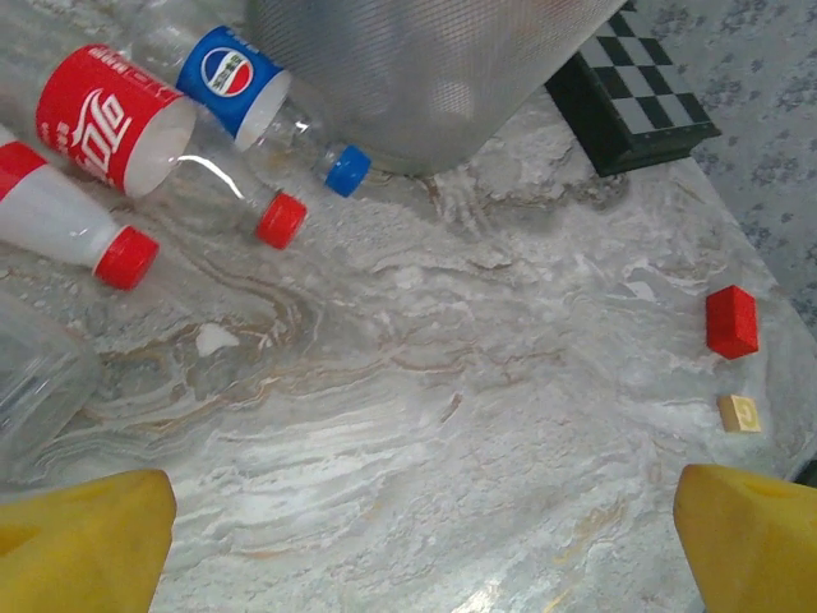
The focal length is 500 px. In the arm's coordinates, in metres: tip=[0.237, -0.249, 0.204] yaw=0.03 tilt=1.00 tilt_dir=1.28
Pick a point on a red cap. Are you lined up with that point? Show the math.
Red cap: at (127, 259)
Spot straight below the gripper: (254, 539)
Error right in the picture ≈ -0.084 m
Error up in the picture ≈ 0.121 m
Picture right, in the arm's axes = (cos(yaw), sin(yaw)) = (cos(0.03), sin(0.03)) = (1.000, 0.030)
Picture up, in the arm's axes = (-sin(yaw), cos(yaw)) = (-0.030, 1.000)
Move = error right × picture right + error up × picture up = -0.084 × (1.000, 0.030) + 0.121 × (-0.030, 1.000) = (-0.088, 0.118) m
New position = tip + move = (0.237, -0.249) + (-0.088, 0.118) = (0.149, -0.131) m
Length of the move = √((-0.088)² + 0.118²) = 0.147 m
Lined up (within 0.02 m)? 0.147 ≥ 0.02, so no
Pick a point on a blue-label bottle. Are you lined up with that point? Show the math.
Blue-label bottle: at (230, 78)
Spot straight below the gripper: (254, 539)
Error right in the picture ≈ -0.058 m
Error up in the picture ≈ 0.229 m
Picture right, in the arm's axes = (cos(yaw), sin(yaw)) = (cos(0.03), sin(0.03)) = (1.000, 0.030)
Picture up, in the arm's axes = (-sin(yaw), cos(yaw)) = (-0.030, 1.000)
Move = error right × picture right + error up × picture up = -0.058 × (1.000, 0.030) + 0.229 × (-0.030, 1.000) = (-0.065, 0.227) m
New position = tip + move = (0.237, -0.249) + (-0.065, 0.227) = (0.172, -0.022) m
Length of the move = √((-0.065)² + 0.227²) = 0.236 m
Lined up (within 0.02 m)? 0.236 ≥ 0.02, so no
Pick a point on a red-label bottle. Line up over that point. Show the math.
Red-label bottle: at (115, 115)
Spot straight below the gripper: (254, 539)
Error right in the picture ≈ -0.102 m
Error up in the picture ≈ 0.177 m
Picture right, in the arm's axes = (cos(yaw), sin(yaw)) = (cos(0.03), sin(0.03)) = (1.000, 0.030)
Picture up, in the arm's axes = (-sin(yaw), cos(yaw)) = (-0.030, 1.000)
Move = error right × picture right + error up × picture up = -0.102 × (1.000, 0.030) + 0.177 × (-0.030, 1.000) = (-0.107, 0.174) m
New position = tip + move = (0.237, -0.249) + (-0.107, 0.174) = (0.130, -0.075) m
Length of the move = √((-0.107)² + 0.174²) = 0.204 m
Lined up to begin with (within 0.02 m)? 0.204 ≥ 0.02, so no
